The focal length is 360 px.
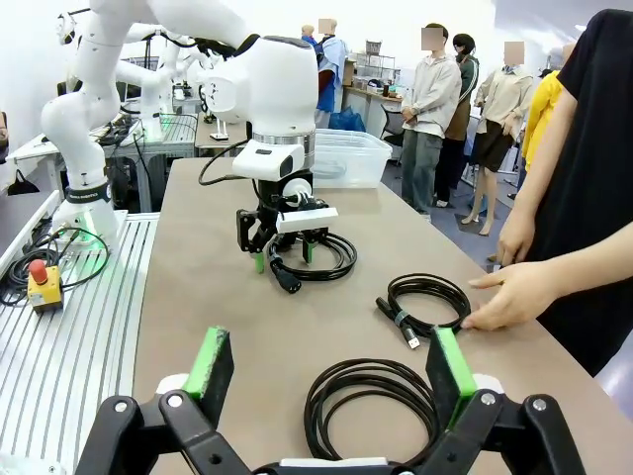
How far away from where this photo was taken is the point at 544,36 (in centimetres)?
371.7

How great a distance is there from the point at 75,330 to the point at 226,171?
1.913 ft

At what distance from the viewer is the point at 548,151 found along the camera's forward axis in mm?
594

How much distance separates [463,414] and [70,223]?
0.98 m

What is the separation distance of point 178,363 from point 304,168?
0.30 metres

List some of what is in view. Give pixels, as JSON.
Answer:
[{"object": "cable", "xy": [427, 281]}]

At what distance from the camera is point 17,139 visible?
7.550 feet

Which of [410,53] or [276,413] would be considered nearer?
[276,413]

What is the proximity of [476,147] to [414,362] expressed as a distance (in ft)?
9.19

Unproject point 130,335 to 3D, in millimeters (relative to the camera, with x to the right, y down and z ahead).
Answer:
(-354, 167, 593)

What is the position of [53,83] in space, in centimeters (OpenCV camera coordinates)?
(-277.4, -170.4, 272.2)

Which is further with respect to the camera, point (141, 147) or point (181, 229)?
point (141, 147)

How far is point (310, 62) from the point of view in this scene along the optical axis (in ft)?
1.34

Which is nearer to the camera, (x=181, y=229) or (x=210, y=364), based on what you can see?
(x=210, y=364)

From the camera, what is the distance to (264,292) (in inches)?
20.64

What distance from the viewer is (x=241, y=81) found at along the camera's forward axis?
0.41 meters

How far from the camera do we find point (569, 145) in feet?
1.78

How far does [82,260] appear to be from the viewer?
769 mm
